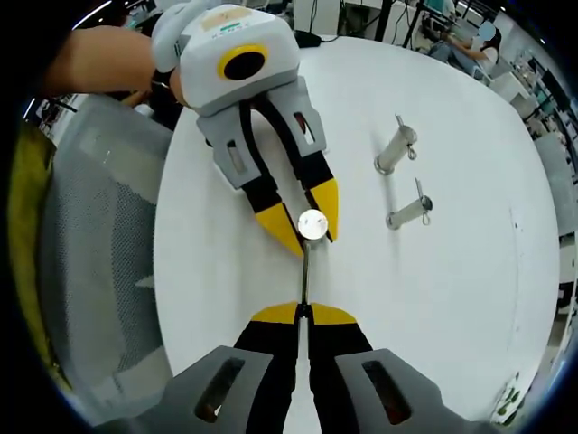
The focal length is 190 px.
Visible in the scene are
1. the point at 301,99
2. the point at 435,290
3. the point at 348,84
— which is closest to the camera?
the point at 301,99

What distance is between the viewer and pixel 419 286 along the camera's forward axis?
169 mm

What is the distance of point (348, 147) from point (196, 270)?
218mm

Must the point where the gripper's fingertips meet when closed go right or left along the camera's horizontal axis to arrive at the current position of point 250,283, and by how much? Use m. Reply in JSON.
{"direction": "left", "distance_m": 0.051}

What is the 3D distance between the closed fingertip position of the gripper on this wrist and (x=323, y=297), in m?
0.050

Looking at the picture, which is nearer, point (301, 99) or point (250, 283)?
point (301, 99)

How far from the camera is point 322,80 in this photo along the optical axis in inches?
9.42

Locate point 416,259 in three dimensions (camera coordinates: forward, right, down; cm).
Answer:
(17.6, 12.7, 4.3)

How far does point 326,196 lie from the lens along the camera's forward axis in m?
0.141

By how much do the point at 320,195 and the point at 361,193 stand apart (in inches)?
2.92

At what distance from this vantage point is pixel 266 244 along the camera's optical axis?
0.183 m

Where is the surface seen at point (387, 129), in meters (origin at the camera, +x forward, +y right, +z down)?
(0.215, 0.118, -0.119)

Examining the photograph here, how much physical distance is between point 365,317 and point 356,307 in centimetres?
1.5

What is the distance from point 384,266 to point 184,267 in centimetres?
21.1

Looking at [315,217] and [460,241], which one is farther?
[460,241]

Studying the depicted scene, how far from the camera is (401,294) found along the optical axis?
16.8 cm

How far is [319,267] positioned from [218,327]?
124mm

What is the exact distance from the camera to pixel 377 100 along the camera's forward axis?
9.00 inches

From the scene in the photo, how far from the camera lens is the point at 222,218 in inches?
7.46

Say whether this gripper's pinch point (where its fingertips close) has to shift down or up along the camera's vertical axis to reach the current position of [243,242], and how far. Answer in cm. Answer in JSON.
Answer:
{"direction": "up", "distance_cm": 3.9}

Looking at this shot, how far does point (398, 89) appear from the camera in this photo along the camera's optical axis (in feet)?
0.780

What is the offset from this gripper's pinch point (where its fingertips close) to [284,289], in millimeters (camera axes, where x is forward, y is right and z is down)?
(47, -17, 5)

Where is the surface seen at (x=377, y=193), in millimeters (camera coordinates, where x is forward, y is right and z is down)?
(194, 84, -29)

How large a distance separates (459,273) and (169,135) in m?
0.450

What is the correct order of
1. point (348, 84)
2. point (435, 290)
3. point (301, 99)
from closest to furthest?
point (301, 99) → point (435, 290) → point (348, 84)

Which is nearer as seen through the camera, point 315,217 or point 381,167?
point 315,217

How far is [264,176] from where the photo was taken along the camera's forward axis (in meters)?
0.130
